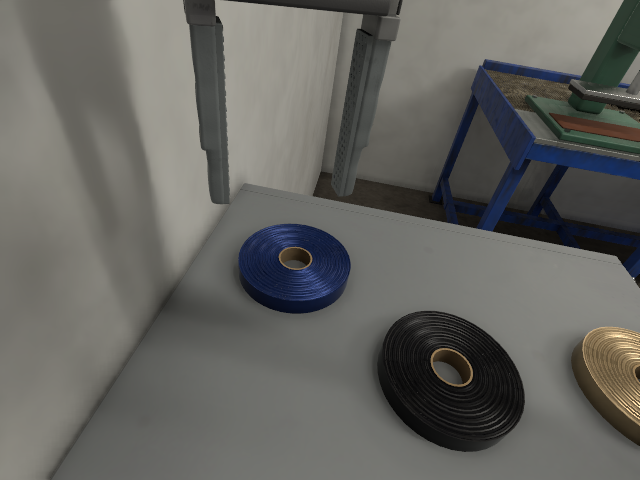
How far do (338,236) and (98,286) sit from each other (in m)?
0.322

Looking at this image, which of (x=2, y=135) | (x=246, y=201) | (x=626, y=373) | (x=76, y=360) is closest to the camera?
(x=2, y=135)

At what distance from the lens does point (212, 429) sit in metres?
0.307

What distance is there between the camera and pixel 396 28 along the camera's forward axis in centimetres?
18.5

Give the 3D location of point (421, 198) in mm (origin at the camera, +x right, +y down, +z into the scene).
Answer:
(570, -233, 2027)

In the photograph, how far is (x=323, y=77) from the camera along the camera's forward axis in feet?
4.537

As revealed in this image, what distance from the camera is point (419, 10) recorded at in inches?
61.46

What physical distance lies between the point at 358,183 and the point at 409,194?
11.61 inches

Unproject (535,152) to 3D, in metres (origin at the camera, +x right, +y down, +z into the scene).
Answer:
(0.601, -0.244, 1.005)

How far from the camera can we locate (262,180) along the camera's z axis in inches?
29.32

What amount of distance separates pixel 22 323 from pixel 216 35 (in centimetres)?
20.2

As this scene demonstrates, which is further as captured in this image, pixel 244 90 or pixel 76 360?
pixel 244 90

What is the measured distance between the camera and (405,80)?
5.718ft

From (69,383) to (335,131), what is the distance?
1.845 meters

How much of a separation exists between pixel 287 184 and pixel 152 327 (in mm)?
733

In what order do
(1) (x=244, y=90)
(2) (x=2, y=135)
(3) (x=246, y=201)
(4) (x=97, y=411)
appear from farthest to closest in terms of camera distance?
(3) (x=246, y=201), (1) (x=244, y=90), (4) (x=97, y=411), (2) (x=2, y=135)

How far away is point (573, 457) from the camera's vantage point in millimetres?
327

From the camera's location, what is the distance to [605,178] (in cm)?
187.8

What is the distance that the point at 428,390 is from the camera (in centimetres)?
33.7

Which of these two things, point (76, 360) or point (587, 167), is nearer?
point (76, 360)

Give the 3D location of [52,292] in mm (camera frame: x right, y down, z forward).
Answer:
(-175, 34, 236)

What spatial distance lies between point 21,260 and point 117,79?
0.138m

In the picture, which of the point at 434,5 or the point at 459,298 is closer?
the point at 459,298
